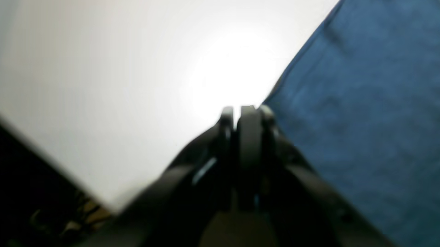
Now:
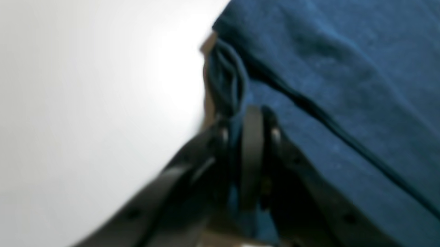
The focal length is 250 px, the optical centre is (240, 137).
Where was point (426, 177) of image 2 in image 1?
[409, 142]
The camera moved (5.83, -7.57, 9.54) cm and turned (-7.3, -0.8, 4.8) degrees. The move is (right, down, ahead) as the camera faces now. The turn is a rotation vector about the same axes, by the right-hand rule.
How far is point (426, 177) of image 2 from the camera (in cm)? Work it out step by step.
In image 1: (409, 142)
Lens distortion: small
Without the rotation = (409, 142) rotated by (7.3, 0.8, -4.8) degrees = (414, 95)
Parallax in y = 95 - 177 = -82 px
Pixels from centre = 95 - 137 = -42 px
Depth = (focal length * move down - pixels from centre * move ahead) / parallax = (250 * (-7.57) - (-42) * 9.54) / (-82) = (-1892.5 - (-400.68)) / (-82) = -1491.82 / (-82) = 18.2 cm
